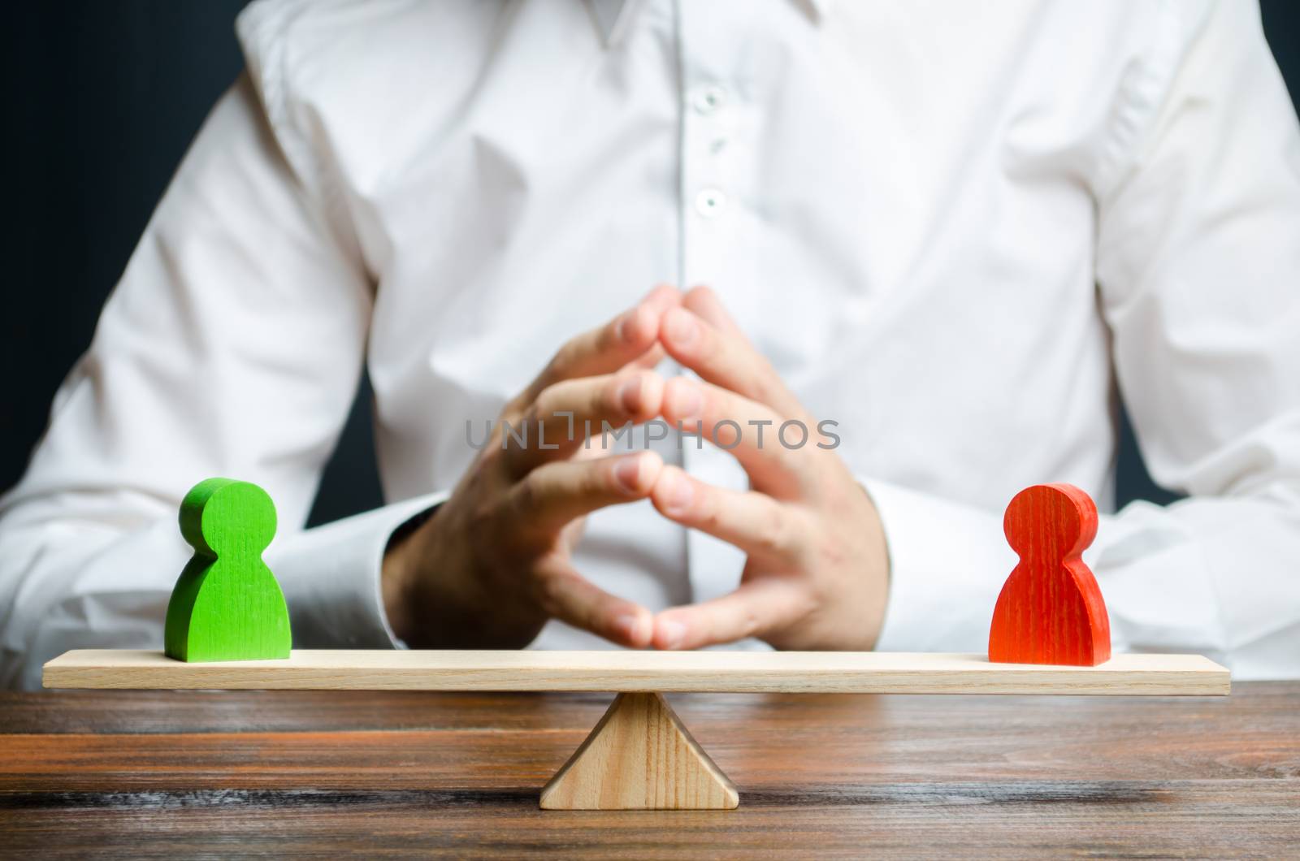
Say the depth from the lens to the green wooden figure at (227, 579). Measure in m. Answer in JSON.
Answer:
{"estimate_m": 0.412}
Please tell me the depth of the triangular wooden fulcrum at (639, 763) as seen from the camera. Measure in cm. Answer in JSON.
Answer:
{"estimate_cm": 40.4}
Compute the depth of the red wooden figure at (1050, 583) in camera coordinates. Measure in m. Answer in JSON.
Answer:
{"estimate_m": 0.418}
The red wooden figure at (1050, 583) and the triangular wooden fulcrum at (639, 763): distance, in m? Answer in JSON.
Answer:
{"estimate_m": 0.107}
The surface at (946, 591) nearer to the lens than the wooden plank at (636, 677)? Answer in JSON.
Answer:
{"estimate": false}
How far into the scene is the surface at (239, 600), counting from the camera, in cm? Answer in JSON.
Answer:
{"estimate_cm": 41.2}
